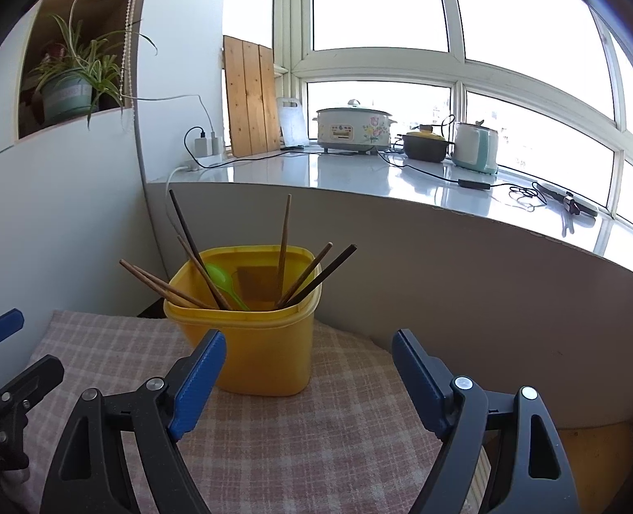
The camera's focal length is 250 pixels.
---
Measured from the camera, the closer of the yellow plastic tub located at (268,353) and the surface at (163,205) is the yellow plastic tub located at (268,353).
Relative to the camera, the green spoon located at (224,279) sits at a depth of 27 centimeters.
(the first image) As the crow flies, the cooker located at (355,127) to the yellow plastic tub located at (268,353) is 69 centimeters.
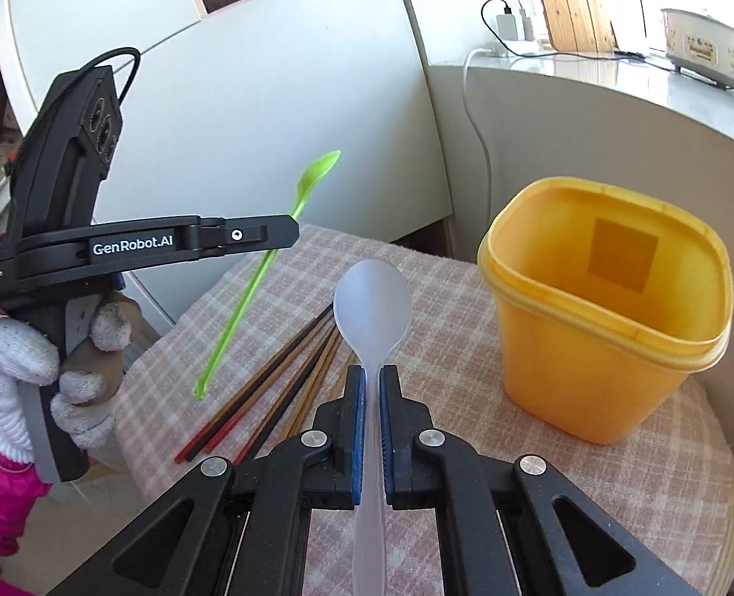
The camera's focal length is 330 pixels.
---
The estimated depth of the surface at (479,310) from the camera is 30 centimeters.
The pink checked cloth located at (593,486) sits 15 centimeters from the camera.
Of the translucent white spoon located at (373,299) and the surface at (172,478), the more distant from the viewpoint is the surface at (172,478).
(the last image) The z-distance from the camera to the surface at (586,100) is 22 centimeters.
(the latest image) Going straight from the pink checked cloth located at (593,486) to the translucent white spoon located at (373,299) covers 20 centimeters.
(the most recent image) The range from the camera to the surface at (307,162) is 49 centimeters.
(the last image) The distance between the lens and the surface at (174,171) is 41 centimeters.
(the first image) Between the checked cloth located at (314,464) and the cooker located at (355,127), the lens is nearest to the checked cloth.
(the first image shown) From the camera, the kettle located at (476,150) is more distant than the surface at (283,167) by 9 centimeters.
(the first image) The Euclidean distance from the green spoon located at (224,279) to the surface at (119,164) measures 44 centimeters.
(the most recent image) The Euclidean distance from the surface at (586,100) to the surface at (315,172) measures 27 centimeters.
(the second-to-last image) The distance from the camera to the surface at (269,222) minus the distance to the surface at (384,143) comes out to -36 centimeters.
